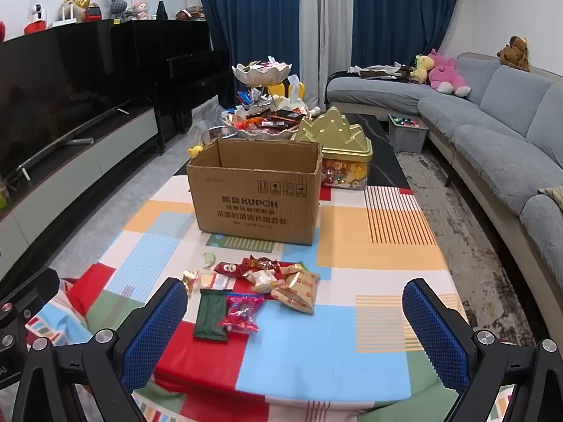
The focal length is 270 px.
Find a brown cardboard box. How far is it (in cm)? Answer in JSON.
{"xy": [249, 188], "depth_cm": 43.9}
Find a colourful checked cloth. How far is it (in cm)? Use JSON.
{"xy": [338, 386], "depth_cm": 27.5}
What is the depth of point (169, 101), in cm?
189.3
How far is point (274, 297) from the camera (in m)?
0.37
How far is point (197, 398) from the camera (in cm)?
28.4
